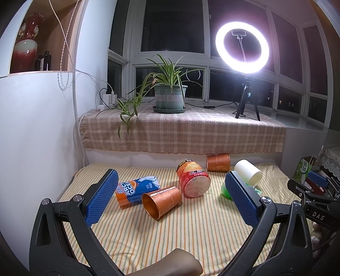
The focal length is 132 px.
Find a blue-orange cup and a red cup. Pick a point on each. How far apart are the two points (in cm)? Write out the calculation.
Blue-orange cup: pixel (136, 189), depth ≈ 30.3 cm
Red cup: pixel (194, 179), depth ≈ 32.2 cm
Offset across the image ≈ 15.0 cm
Depth offset = 32.2 − 30.3 = 1.9 cm
Straight-line distance = √(offset across the image² + depth offset²) = √(15.0² + 1.9²) = 15.1 cm
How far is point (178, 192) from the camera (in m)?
0.31
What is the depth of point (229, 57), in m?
0.46
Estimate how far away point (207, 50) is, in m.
0.96
